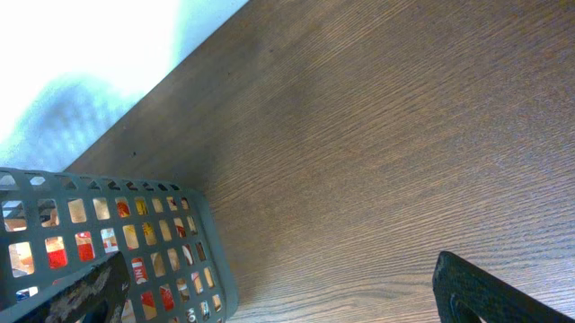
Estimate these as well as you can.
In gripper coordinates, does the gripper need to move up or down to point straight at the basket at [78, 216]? down
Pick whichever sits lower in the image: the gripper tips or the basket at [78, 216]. the gripper tips
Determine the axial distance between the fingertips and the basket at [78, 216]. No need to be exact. 16 cm
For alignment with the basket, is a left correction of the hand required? yes
